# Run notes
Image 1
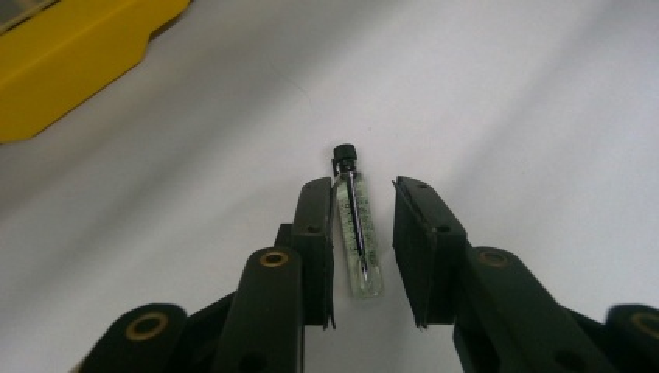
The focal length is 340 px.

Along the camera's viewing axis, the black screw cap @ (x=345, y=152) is 11.6 cm out.
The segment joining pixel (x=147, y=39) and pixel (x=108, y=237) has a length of 7.3 cm.
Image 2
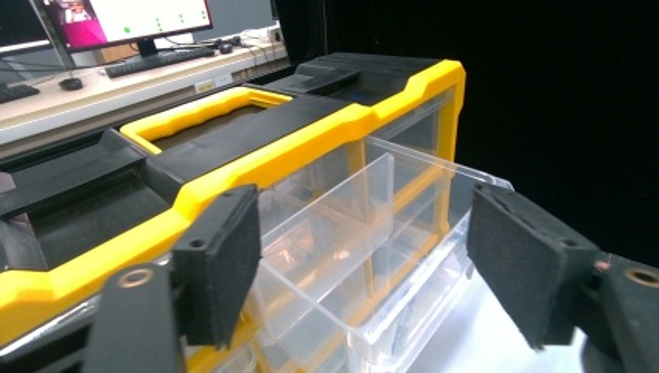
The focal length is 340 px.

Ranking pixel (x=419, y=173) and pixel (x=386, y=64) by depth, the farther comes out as pixel (x=386, y=64).
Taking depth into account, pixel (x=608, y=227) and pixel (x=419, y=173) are 115.5 cm apart.
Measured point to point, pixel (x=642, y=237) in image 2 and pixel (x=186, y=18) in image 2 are 187.7 cm apart.
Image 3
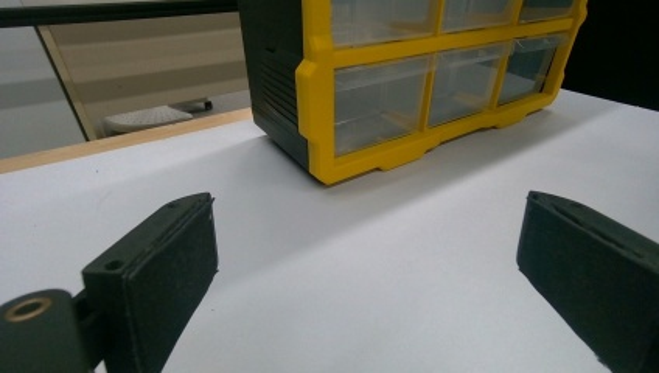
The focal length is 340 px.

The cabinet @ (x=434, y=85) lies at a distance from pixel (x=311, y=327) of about 26.2 cm.
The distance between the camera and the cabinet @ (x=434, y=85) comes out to 34.2 cm.
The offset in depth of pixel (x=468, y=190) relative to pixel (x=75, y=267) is 7.8 cm.
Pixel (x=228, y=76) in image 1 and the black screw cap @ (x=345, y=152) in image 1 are 5.6 cm apart.
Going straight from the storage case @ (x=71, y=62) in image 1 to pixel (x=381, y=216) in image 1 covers 11.5 cm.
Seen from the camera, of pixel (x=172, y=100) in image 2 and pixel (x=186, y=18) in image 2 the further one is pixel (x=186, y=18) in image 2.
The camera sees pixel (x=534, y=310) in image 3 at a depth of 20.3 cm.
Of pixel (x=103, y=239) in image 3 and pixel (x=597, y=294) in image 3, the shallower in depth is pixel (x=597, y=294) in image 3.
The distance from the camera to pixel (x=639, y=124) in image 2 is 83.6 cm.
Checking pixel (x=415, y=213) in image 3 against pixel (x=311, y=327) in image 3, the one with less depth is pixel (x=311, y=327) in image 3.
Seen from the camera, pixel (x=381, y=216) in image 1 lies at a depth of 11.6 cm.
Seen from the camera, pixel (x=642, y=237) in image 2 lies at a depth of 100.5 cm.
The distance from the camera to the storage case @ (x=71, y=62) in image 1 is 11.0 cm.
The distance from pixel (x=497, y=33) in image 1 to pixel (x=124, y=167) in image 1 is 15.8 cm.
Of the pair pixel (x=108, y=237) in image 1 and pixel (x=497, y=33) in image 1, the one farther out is pixel (x=497, y=33) in image 1.
